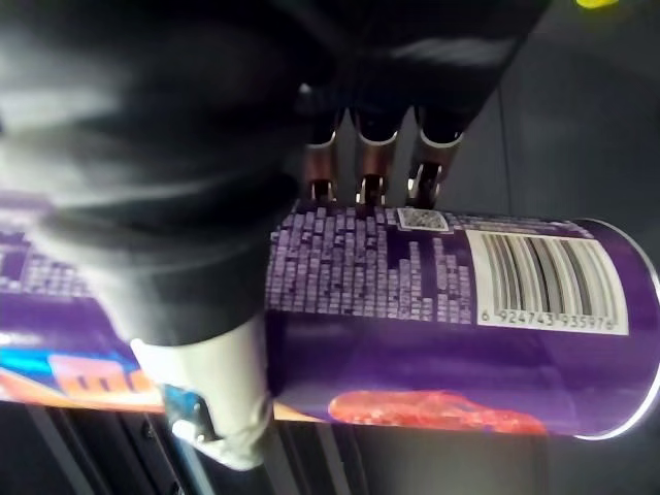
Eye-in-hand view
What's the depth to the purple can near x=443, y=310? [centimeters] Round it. ~9 centimeters
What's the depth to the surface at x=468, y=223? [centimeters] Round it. ~11 centimeters
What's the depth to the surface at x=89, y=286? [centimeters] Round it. ~9 centimeters
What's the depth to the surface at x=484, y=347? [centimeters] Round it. ~9 centimeters
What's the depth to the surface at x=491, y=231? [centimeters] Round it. ~10 centimeters
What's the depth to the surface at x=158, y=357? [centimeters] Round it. ~7 centimeters
